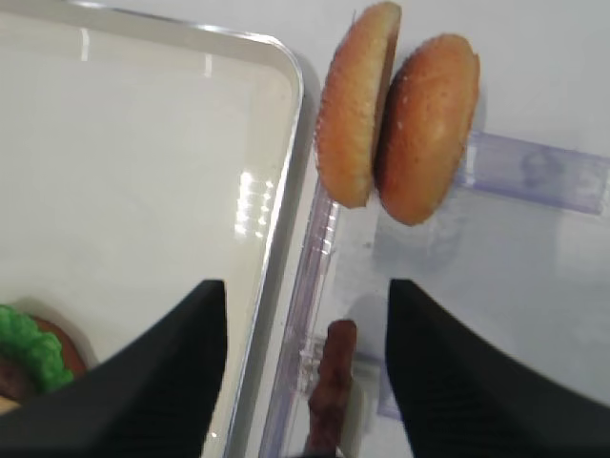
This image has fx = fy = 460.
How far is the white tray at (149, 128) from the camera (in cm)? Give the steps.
Physical span: about 23.0 cm
Opposite edges: (91, 364), (157, 18)
Span in the image = sqrt((157 - 91)^2 + (364 - 18)^2) = 352 px
Depth = focal length * physical span / span in the image = 460 * 23.0 / 352 = 30.1 cm
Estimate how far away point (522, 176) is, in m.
0.280
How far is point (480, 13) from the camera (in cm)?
28.1
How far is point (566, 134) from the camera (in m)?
0.276
